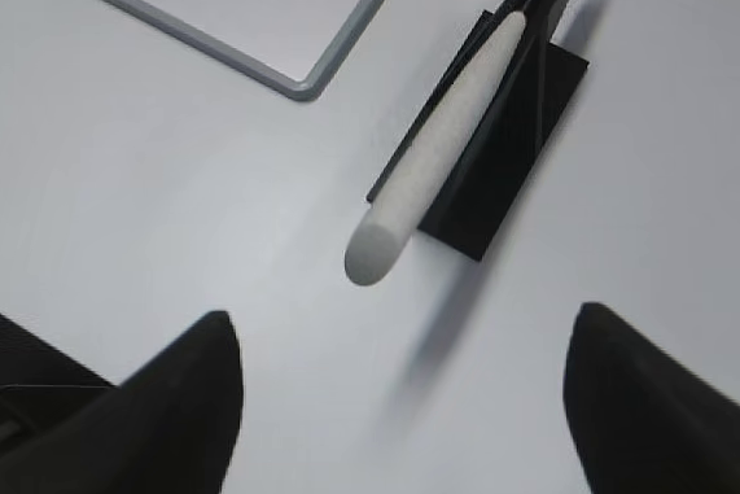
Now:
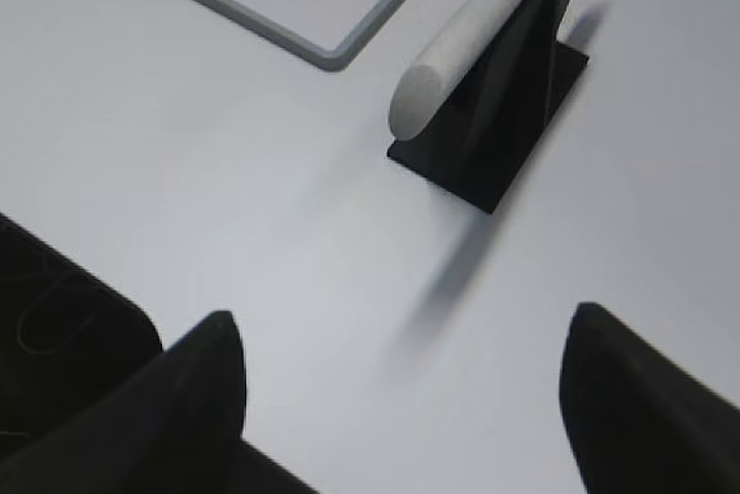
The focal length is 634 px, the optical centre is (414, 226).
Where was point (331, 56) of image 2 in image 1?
[300, 88]
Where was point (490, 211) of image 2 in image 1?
[479, 258]
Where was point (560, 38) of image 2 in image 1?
[558, 38]
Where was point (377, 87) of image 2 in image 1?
[355, 118]
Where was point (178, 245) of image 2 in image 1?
[160, 321]
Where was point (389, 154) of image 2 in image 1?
[368, 201]
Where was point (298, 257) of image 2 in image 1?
[282, 325]
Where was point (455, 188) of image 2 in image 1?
[440, 237]
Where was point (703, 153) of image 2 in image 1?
[708, 171]
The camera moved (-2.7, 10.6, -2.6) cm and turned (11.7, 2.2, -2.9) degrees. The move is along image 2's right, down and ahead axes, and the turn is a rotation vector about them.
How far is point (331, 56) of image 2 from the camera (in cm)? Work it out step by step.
Match in image 1: (300, 88)
Lens distortion: small
With the camera's turn undone = (300, 88) rotated by (-11.7, -2.2, 2.9) degrees = (281, 213)
Shift in y = 213 - 56 = 157 px
Pixels from centre = 213 - 226 = -13 px
Depth = (focal length × move down - pixels from centre × move ahead) / shift = (634 × 10.6 - (-13) × (-2.6)) / 157 = (6720.4 - 33.8) / 157 = 6686.6 / 157 = 42.6 cm
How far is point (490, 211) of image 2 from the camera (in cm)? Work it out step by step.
Match in image 1: (479, 258)
Lens distortion: small
With the camera's turn undone = (479, 258) rotated by (-11.7, -2.2, 2.9) degrees = (451, 393)
Shift in y = 393 - 211 = 182 px
Pixels from centre = 393 - 226 = 167 px
Depth = (focal length × move down - pixels from centre × move ahead) / shift = (634 × 10.6 - 167 × (-2.6)) / 182 = (6720.4 - (-434.2)) / 182 = 7154.6 / 182 = 39.3 cm
